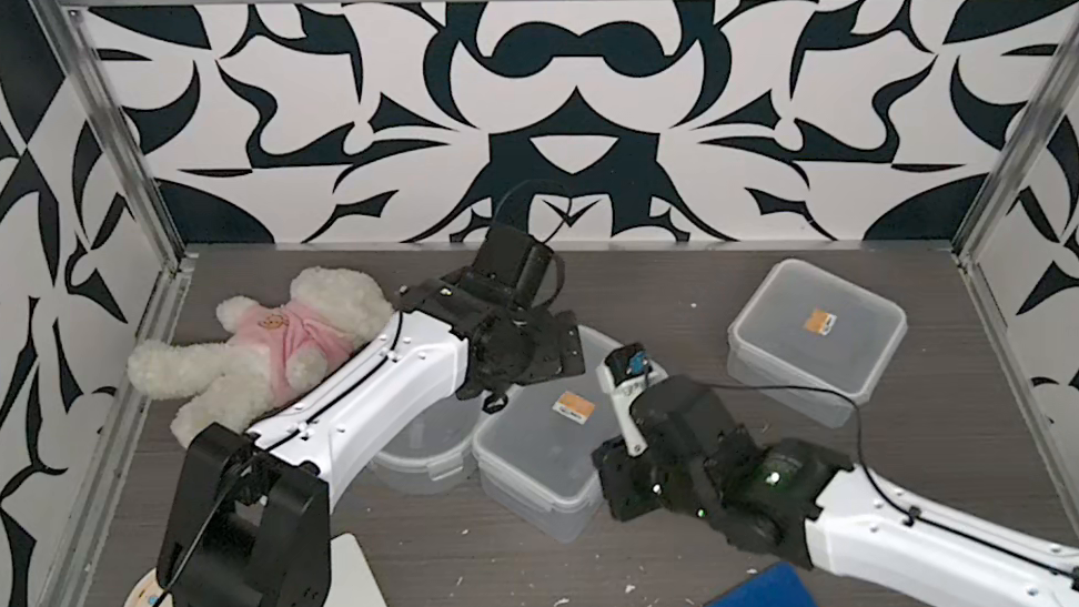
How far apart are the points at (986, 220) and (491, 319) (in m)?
0.887
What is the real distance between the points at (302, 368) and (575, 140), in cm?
47.1
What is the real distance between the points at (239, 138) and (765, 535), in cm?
87.3
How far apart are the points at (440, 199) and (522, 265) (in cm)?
50.4
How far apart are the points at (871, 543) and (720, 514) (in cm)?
10.9
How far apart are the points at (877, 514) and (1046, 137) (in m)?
0.804
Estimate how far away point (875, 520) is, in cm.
54.0
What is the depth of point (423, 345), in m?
0.617
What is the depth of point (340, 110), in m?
1.096
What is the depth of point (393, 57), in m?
1.034
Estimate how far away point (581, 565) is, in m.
0.925
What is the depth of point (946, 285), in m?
1.204
